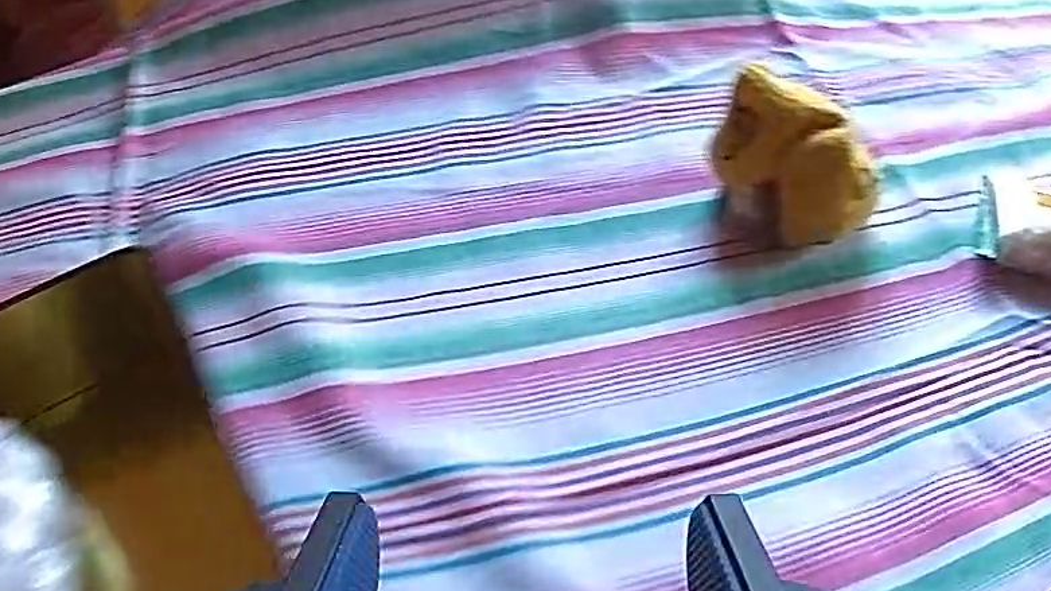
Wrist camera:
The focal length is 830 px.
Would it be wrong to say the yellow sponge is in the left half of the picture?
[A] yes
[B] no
[A] yes

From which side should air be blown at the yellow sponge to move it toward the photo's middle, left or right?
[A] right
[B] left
[A] right

